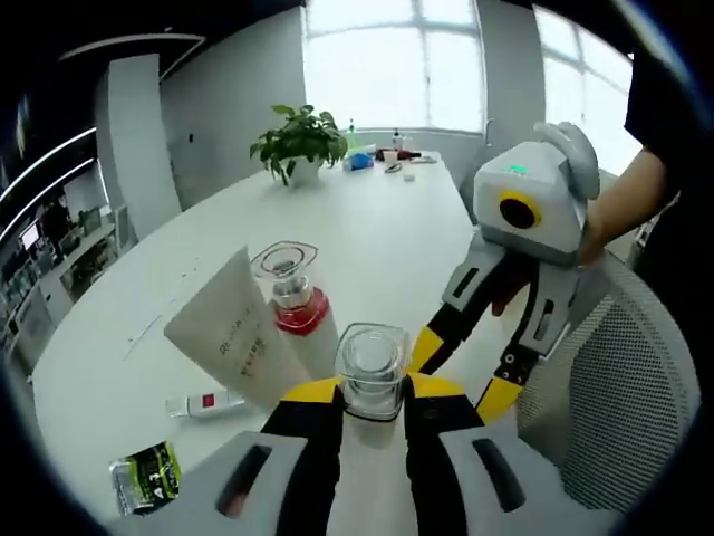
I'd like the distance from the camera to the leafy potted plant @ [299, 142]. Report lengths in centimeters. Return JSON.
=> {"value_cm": 75.8}
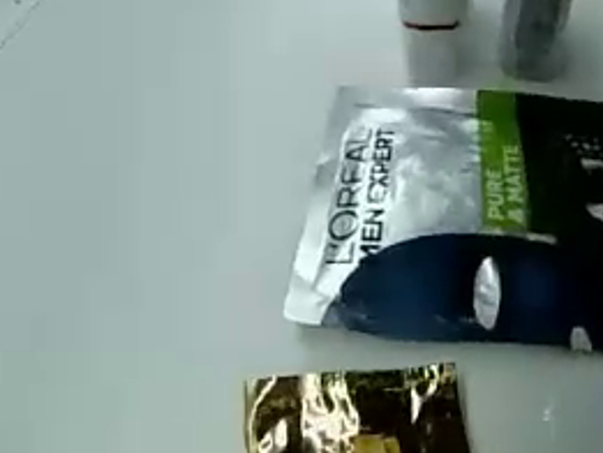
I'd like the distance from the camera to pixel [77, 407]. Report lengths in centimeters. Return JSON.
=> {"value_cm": 16.1}
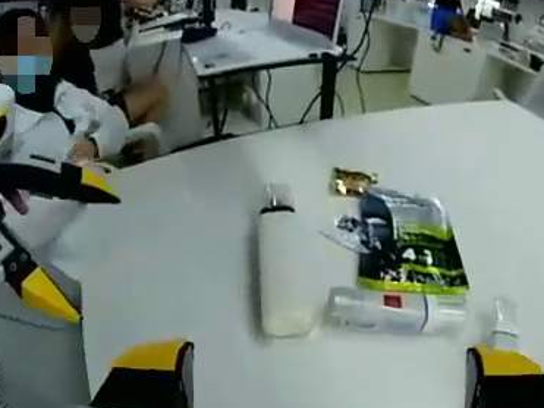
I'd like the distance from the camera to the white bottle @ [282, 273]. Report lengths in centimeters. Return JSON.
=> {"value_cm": 24.8}
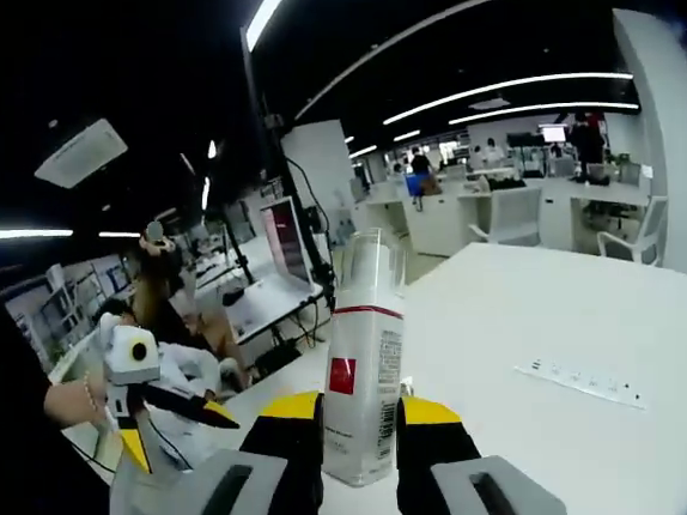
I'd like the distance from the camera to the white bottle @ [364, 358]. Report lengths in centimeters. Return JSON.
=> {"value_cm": 9.3}
